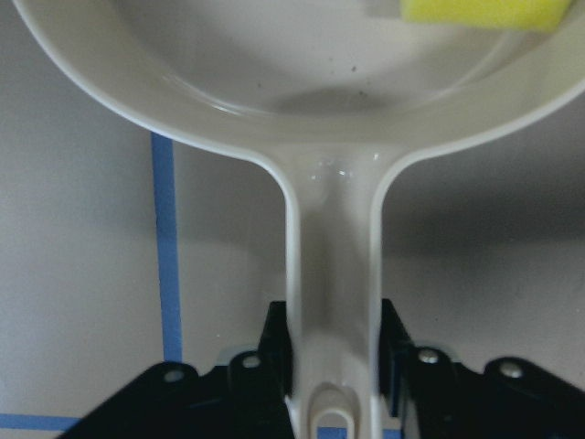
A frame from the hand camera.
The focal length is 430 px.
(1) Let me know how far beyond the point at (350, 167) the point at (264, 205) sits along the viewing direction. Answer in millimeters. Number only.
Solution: 53
